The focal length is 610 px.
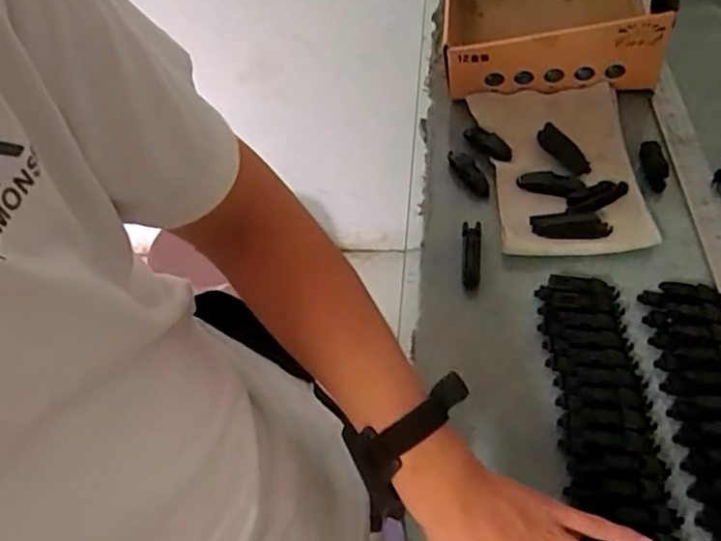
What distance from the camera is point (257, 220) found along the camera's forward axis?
1.358 ft

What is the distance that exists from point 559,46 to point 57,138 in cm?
66.2

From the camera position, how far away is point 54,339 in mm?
256

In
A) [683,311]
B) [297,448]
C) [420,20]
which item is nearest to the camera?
[297,448]

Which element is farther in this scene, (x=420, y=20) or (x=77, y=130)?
(x=420, y=20)

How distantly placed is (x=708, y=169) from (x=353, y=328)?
542mm

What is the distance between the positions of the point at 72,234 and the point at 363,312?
0.191 m

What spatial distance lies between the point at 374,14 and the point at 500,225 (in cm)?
77.5

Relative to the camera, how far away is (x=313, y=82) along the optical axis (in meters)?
1.440

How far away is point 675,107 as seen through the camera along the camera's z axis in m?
0.798

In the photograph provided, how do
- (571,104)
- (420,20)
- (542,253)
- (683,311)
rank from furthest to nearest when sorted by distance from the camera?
(420,20) → (571,104) → (542,253) → (683,311)

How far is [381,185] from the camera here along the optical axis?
1.510 meters

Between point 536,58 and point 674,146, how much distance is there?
0.211 meters

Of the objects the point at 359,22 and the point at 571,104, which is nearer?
the point at 571,104

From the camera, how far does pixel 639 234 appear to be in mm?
652

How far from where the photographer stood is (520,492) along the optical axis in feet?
1.363

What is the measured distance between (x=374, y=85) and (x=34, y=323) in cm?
124.0

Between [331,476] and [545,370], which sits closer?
[331,476]

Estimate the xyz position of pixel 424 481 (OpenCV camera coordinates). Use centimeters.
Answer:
(4.3, 14.0, 40.1)

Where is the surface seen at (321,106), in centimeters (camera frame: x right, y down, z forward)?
(-8.9, -38.5, 145.4)

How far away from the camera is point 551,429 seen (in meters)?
0.552

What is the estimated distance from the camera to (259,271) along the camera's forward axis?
410 mm

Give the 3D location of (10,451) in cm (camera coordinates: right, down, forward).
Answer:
(-13.0, 6.8, 23.9)
